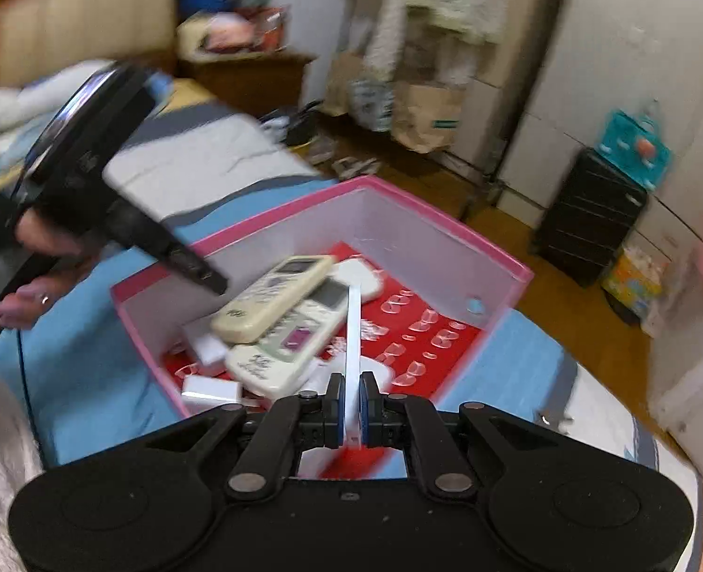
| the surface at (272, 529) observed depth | 44 mm. |
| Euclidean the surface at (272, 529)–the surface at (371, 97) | 1638 mm. |
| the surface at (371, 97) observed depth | 1414 mm. |
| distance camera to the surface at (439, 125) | 1363 mm. |
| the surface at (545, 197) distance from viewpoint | 1391 mm. |
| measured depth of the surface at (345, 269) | 364 mm. |
